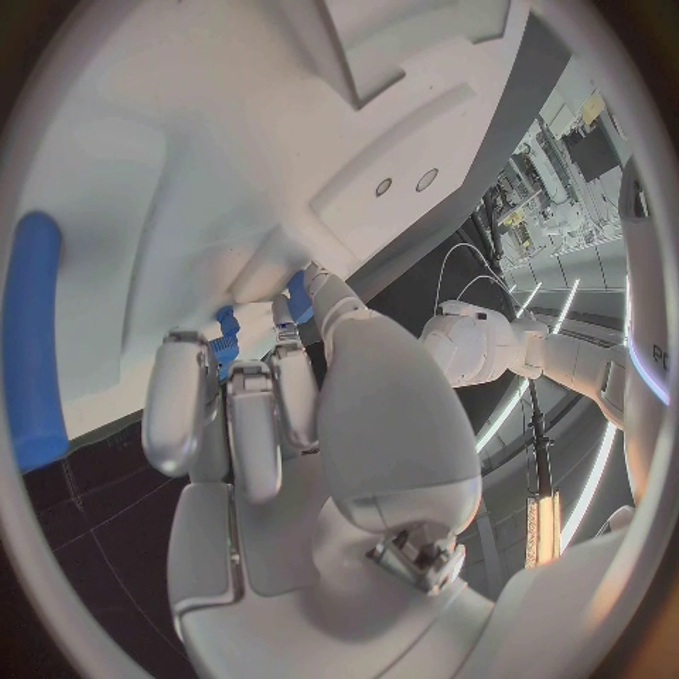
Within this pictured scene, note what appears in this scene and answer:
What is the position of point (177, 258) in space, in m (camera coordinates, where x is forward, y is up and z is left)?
(0.063, 0.028, 0.067)

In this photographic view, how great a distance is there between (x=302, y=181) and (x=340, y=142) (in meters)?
0.02

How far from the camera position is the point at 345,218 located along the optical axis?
11.1 cm

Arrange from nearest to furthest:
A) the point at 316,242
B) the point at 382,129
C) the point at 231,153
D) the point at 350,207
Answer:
the point at 231,153 → the point at 382,129 → the point at 350,207 → the point at 316,242

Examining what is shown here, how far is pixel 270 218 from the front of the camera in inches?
3.38

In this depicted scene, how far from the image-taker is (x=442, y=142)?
0.09 m

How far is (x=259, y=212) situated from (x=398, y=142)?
0.07 metres

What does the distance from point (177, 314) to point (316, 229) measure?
9.7 cm

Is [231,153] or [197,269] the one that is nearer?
[231,153]

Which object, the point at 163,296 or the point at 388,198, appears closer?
the point at 163,296

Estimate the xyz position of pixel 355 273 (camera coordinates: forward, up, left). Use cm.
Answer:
(25.9, 7.3, -3.2)

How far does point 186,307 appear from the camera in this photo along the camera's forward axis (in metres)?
0.09

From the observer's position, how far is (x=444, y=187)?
153mm

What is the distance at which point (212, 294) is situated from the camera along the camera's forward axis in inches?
4.05

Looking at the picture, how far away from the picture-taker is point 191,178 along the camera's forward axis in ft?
0.14

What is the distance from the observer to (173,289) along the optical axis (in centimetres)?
7.4

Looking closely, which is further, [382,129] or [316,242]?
[316,242]

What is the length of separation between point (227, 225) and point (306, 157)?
0.136ft

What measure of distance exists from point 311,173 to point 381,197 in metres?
0.06

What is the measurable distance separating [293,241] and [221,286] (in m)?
0.05

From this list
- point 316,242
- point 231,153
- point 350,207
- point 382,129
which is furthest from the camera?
point 316,242

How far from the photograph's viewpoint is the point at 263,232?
9.1 cm

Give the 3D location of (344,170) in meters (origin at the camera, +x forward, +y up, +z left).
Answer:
(0.084, 0.069, -0.006)
